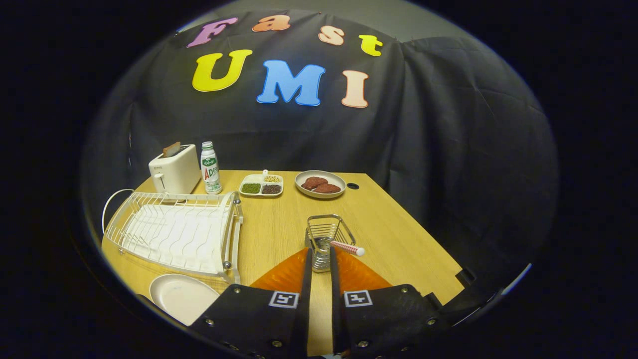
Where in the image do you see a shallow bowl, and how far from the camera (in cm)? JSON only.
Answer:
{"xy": [319, 184], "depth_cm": 64.2}

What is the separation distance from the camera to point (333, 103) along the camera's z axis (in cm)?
81.5

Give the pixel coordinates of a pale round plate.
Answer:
(179, 296)

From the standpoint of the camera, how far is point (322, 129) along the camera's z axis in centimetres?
87.4

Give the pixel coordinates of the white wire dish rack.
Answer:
[174, 232]

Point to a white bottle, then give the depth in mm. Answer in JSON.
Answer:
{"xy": [211, 167], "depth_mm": 430}

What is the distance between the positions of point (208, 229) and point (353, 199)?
49.6 centimetres

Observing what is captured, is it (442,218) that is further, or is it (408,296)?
(442,218)

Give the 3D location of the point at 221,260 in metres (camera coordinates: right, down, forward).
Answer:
(-0.149, 0.124, 0.180)

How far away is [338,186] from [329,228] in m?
0.28

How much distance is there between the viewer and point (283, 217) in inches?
17.85

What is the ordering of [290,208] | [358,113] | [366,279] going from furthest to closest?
[358,113] → [290,208] → [366,279]

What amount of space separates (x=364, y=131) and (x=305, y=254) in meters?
0.94

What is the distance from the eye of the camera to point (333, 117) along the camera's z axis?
33.71 inches

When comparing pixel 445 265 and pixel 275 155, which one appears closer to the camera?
pixel 445 265

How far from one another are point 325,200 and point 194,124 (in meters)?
0.80

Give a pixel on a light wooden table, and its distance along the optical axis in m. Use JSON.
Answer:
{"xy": [398, 234], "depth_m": 0.429}

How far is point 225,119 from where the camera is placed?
65.8 cm

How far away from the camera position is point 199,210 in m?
0.37

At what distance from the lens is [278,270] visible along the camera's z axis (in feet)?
0.32

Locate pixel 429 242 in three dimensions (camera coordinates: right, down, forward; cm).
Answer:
(32.5, 19.8, 39.2)

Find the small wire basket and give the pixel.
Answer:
[326, 234]

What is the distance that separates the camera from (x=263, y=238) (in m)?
0.36
